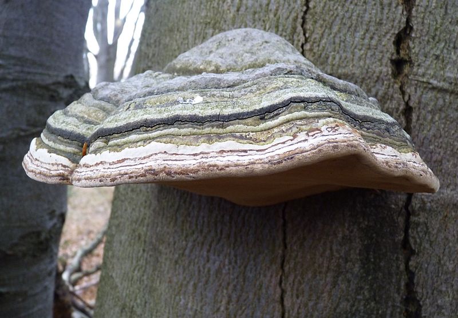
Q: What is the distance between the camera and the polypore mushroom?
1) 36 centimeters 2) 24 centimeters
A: 1
